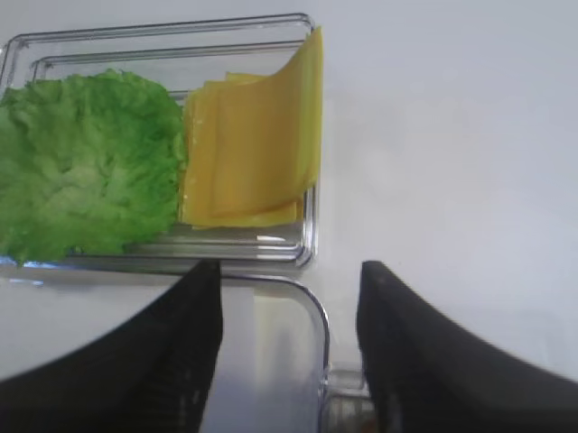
the point at column 158, row 284 distance to camera	283 millimeters
the point at column 26, row 399 distance to camera	54 millimeters
closer to camera (the point at column 235, row 98 vs the point at column 93, row 368)	the point at column 93, row 368
more distant: the point at column 175, row 16 or the point at column 127, row 275	the point at column 175, row 16
